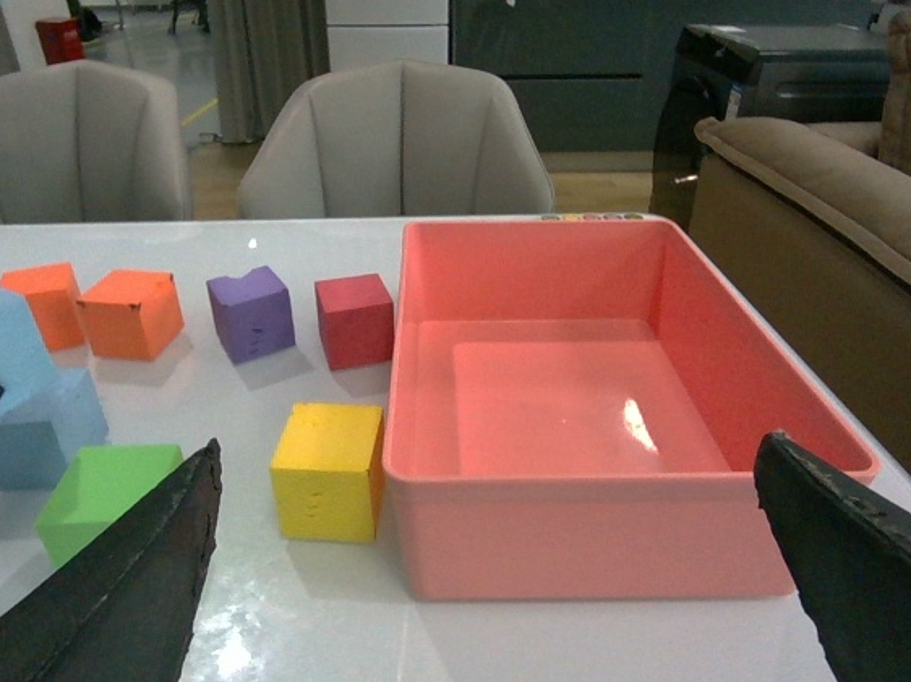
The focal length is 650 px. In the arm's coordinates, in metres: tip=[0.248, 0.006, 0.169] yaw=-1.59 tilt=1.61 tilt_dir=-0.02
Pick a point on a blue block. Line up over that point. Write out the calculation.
Blue block: pixel (28, 447)
Going straight down, the gripper lands: below the image
Error right in the image ≈ -0.270 m
Error up in the image ≈ 0.255 m
Image right, in the arm's axes = (cos(yaw), sin(yaw)) = (cos(-1.59), sin(-1.59)) = (-0.019, -1.000)
Image up, in the arm's axes = (-sin(yaw), cos(yaw)) = (1.000, -0.019)
Move = error right · image right + error up · image up = -0.270 · (-0.019, -1.000) + 0.255 · (1.000, -0.019) = (0.260, 0.265) m
Goal = tip + move = (0.248, 0.006) + (0.260, 0.265) = (0.508, 0.271) m
Length of the move = √(0.260² + 0.265²) = 0.371 m
Lined up before the move (within 0.02 m)? 0.371 ≥ 0.02, so no
